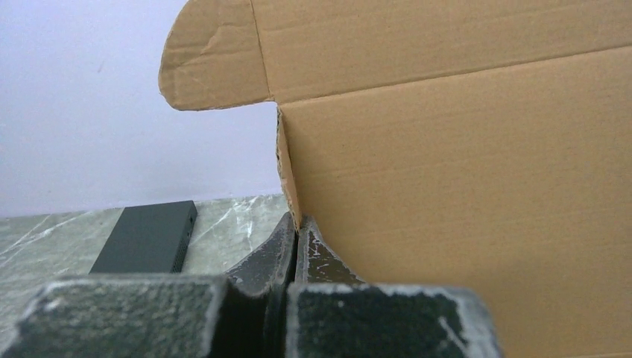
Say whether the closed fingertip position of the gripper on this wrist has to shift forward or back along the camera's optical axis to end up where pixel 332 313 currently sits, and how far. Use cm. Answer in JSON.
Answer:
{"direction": "back", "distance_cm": 11.7}

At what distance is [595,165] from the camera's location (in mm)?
167

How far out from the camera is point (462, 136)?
0.533ft

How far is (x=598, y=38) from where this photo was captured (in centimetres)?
14.7

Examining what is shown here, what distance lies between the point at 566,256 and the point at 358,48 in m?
0.170

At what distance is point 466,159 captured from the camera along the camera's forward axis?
16.7 centimetres

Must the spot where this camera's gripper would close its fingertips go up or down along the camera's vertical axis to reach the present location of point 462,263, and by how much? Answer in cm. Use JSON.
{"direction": "down", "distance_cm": 3.1}

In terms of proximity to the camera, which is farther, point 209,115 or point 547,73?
point 209,115

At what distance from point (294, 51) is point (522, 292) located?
0.193 metres

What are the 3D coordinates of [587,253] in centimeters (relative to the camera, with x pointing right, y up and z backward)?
(15.9, -4.2, -18.6)

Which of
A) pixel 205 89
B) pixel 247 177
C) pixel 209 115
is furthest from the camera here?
pixel 247 177

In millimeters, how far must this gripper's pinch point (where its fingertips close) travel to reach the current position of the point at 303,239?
43

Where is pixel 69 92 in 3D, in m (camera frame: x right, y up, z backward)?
(-0.315, 0.114, -0.408)

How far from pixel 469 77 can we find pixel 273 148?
345 mm

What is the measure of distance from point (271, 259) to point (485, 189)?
134 millimetres

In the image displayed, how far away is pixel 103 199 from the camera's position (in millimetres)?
507

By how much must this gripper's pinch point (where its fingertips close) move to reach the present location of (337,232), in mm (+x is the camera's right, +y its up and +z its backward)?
(19, -12, -34)

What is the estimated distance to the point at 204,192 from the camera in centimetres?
50.8

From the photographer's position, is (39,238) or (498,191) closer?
(498,191)

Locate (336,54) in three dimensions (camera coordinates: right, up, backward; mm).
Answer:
(10, 58, -147)

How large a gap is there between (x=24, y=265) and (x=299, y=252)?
0.513 metres

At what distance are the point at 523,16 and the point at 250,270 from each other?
0.160 meters

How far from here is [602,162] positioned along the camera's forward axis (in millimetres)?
167

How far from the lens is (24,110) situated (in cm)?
41.8

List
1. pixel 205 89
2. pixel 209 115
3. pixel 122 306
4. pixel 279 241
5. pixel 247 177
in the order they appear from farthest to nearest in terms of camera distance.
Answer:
pixel 247 177 > pixel 209 115 > pixel 205 89 > pixel 279 241 > pixel 122 306

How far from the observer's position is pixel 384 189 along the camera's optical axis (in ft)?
0.568

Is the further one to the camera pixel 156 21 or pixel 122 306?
pixel 156 21
